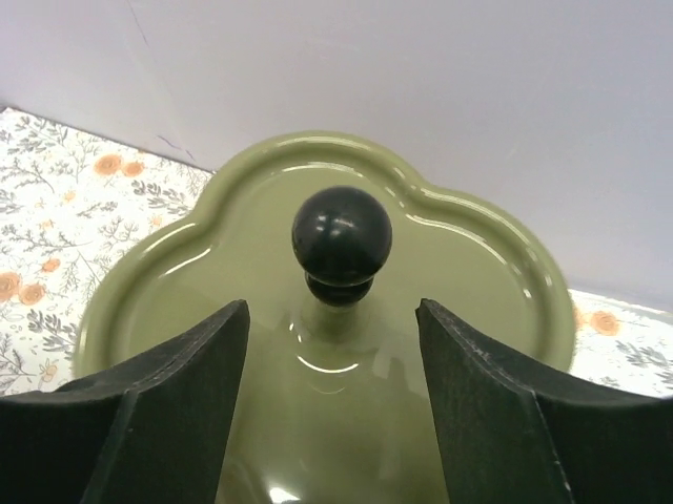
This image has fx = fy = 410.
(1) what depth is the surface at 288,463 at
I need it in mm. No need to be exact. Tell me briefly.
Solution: Roughly 149 mm from the viewpoint.
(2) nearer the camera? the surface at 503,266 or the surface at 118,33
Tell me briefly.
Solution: The closer one is the surface at 503,266.
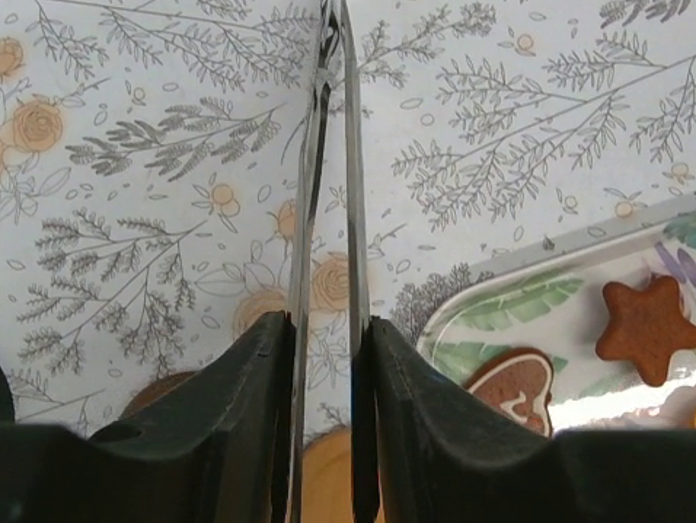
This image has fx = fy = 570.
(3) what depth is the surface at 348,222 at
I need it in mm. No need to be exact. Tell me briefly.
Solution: Roughly 287 mm from the viewpoint.
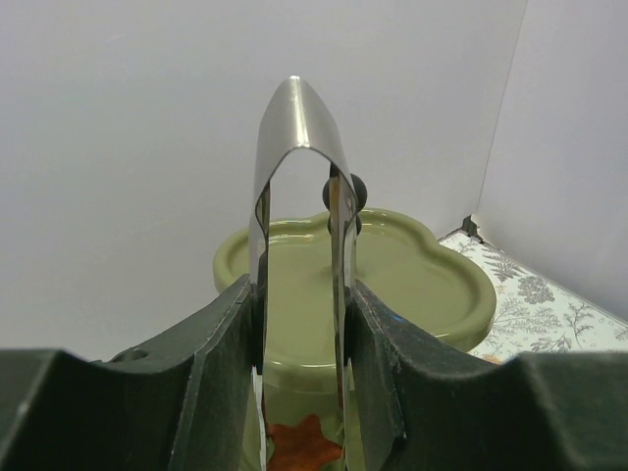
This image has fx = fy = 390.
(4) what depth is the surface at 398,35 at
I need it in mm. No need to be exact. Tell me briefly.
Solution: Roughly 469 mm from the viewpoint.
